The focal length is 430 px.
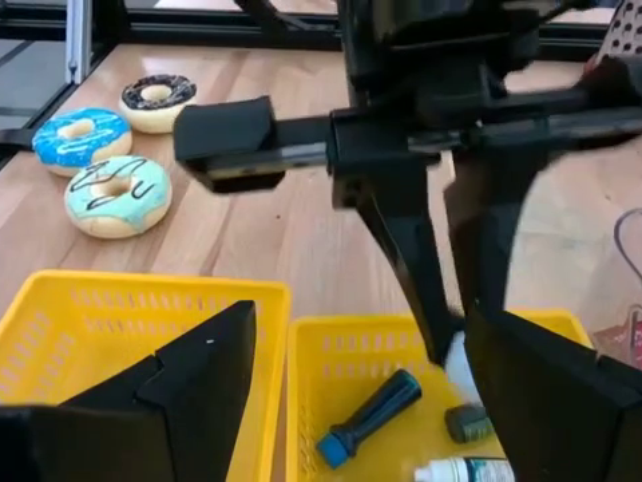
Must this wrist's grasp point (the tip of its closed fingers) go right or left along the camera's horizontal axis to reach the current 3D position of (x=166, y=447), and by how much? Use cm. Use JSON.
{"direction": "left", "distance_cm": 3.1}

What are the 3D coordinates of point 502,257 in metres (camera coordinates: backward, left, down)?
(-0.149, -0.062, 0.006)

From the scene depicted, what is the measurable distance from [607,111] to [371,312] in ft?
0.618

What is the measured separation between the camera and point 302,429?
207 millimetres

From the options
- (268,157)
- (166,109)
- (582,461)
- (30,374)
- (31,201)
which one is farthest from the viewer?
(166,109)

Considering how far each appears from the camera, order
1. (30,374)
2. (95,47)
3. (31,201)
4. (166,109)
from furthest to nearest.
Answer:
1. (95,47)
2. (166,109)
3. (31,201)
4. (30,374)

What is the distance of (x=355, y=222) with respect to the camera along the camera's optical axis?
13.98 inches

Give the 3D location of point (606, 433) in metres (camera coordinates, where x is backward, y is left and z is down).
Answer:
(-0.061, -0.040, 0.027)

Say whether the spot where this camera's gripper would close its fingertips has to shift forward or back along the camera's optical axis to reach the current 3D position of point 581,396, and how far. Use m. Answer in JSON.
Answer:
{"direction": "back", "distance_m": 0.044}

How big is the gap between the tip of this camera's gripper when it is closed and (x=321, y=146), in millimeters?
63

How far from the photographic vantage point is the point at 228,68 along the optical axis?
53.3 cm

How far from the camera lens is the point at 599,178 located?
39.2 cm

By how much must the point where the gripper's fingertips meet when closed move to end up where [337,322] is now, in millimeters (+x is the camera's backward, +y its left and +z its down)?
(-118, 1, 23)

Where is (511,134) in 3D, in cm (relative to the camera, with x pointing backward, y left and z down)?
(-13.9, -6.1, -3.4)

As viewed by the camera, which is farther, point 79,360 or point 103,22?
point 103,22

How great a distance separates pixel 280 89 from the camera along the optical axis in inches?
19.72

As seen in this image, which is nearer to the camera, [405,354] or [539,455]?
[539,455]

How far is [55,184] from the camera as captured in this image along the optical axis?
0.386 meters

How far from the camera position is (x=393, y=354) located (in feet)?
0.800

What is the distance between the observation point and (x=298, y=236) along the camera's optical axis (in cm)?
34.4

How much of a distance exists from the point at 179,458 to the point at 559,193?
39.7 centimetres

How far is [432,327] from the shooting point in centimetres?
14.9

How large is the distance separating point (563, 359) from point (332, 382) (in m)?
0.193

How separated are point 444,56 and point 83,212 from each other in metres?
0.290

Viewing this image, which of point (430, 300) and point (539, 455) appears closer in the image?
point (539, 455)

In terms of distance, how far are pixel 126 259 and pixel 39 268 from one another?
0.064 metres

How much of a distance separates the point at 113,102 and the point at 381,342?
1.368 feet
